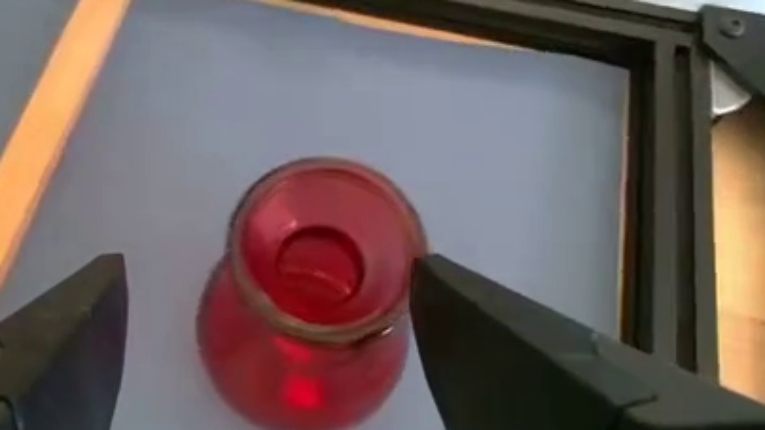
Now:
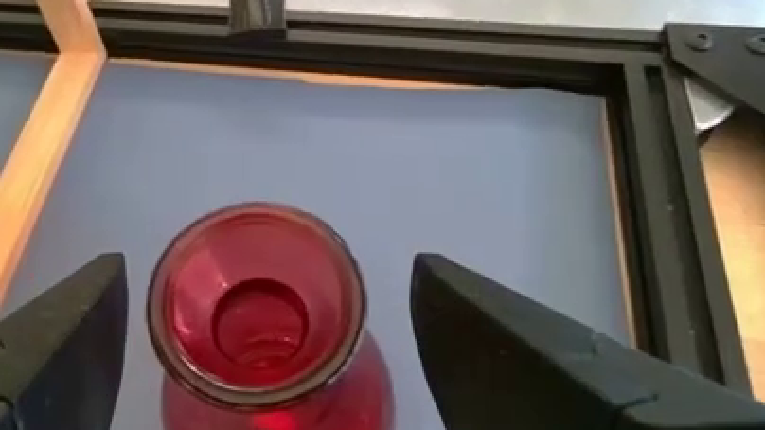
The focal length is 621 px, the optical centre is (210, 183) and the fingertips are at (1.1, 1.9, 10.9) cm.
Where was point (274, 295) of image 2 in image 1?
[336, 244]
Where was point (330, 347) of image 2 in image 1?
[384, 303]
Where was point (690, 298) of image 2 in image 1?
[679, 272]
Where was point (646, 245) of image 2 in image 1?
[648, 219]
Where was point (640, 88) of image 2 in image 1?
[668, 67]
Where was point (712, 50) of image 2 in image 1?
[742, 37]
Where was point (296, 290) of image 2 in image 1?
[358, 244]
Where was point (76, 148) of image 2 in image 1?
[111, 69]
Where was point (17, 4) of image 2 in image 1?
out of view
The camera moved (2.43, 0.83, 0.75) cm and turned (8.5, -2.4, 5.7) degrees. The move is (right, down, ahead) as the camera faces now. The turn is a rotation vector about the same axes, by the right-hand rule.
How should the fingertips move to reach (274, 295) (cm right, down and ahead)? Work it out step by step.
Same point in image 1: (336, 244)
Lens distortion: small
Without the rotation = (336, 244) rotated by (-8.5, 2.4, -5.7) degrees = (377, 325)
Parallax in x = 377 − 274 = 103 px
Pixels from centre = 377 − 210 = 167 px
Depth = (focal length × move right − pixels from centre × move ahead) / parallax = (621 × 2.43 − 167 × 0.75) / 103 = (1509.03 − 125.25) / 103 = 1383.78 / 103 = 13.4 cm
Right of the camera = (x − centre x) × depth / focal length = (274 − 210) × 13.4 / 621 = 1.4 cm
Down from the camera = (y − centre y) × depth / focal length = (295 − 183) × 13.4 / 621 = 2.4 cm
Offset = (right, down, depth) − fingertips = (1.4, 2.4, 13.4) − (1.1, 1.9, 10.9) = (0.3, 0.5, 2.5) cm
Would the fingertips close on that exact spot? no
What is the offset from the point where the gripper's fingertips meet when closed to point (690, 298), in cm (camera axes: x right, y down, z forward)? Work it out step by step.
Same point in image 1: (679, 272)
Lens distortion: small
Without the rotation = (679, 272) rotated by (-8.5, 2.4, -5.7) degrees = (747, 321)
Parallax in x = 747 − 690 = 57 px
Pixels from centre = 747 − 210 = 537 px
Depth = (focal length × move right − pixels from centre × move ahead) / parallax = (621 × 2.43 − 537 × 0.75) / 57 = (1509.03 − 402.75) / 57 = 1106.28 / 57 = 19.4 cm
Right of the camera ≈ 15.2 cm
Down from the camera ≈ 3.7 cm
Offset = (right, down, depth) − fingertips = (15.2, 3.7, 19.4) − (1.1, 1.9, 10.9) = (14.1, 1.8, 8.5) cm
Would the fingertips close on that exact spot? no
